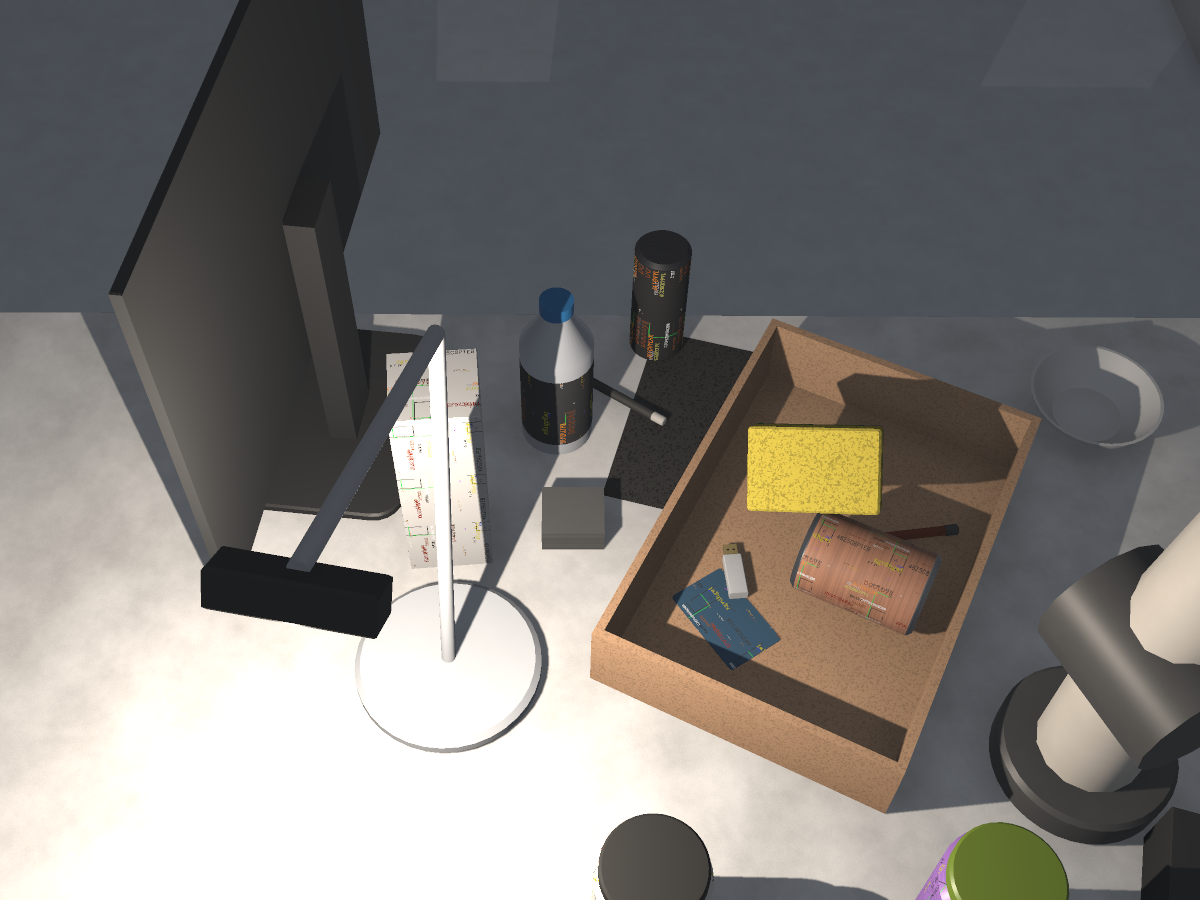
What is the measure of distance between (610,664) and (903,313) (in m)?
1.499

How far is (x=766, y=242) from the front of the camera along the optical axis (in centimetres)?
252.9

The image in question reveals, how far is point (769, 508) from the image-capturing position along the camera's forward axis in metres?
1.136

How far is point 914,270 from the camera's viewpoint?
249.4 cm

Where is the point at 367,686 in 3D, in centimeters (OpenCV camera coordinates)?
(-18.9, 19.2, 110.0)

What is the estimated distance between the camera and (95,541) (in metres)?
1.199

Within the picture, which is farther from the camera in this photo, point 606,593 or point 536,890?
point 606,593

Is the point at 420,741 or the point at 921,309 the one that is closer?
the point at 420,741

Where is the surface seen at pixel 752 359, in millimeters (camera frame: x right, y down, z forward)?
(140, -83, 1244)

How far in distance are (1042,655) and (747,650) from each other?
25.2cm

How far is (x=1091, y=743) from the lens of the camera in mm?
992

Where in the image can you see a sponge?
(815, 468)

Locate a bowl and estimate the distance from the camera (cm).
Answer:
(1096,396), 132.0 cm

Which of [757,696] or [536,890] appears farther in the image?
[757,696]

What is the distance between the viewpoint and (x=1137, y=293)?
247.1cm

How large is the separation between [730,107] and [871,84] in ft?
1.018

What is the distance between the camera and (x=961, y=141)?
8.905 ft

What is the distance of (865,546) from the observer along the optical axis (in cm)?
112.1

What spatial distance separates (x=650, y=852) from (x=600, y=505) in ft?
1.219
